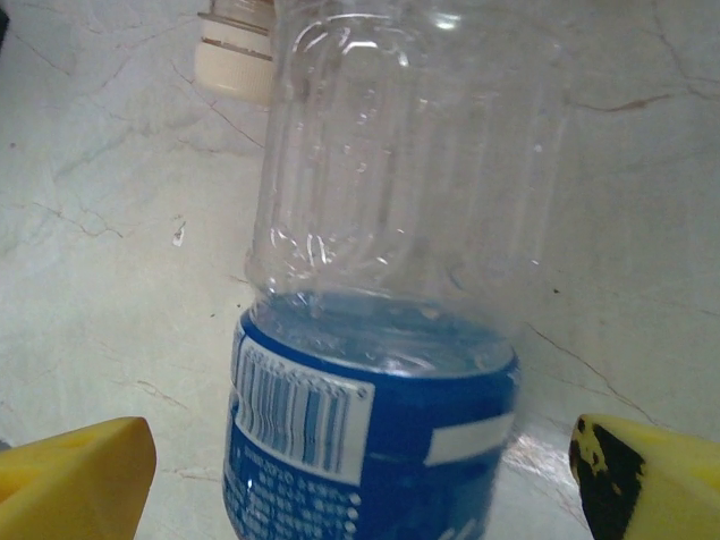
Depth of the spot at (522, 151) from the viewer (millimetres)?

117mm.

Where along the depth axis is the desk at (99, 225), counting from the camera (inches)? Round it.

8in.

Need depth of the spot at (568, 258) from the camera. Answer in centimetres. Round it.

11cm.

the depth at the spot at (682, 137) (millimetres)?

101mm.

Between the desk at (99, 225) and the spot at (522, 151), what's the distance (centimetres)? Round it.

19cm.

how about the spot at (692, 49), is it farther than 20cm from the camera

Nope.

